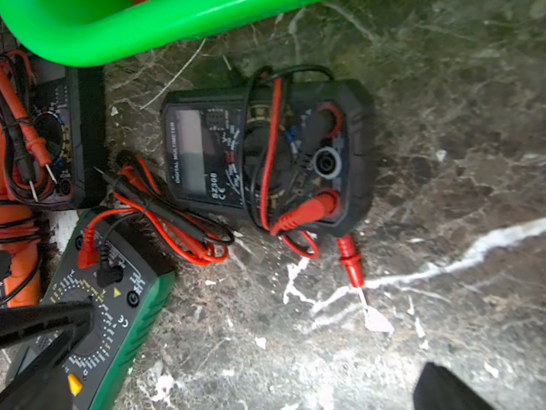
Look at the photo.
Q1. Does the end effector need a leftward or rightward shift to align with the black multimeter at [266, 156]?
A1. Right

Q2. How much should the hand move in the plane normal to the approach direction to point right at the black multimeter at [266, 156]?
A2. 11 mm to the right / 21 mm up

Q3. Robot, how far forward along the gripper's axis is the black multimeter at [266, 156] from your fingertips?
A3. Approx. 92 mm

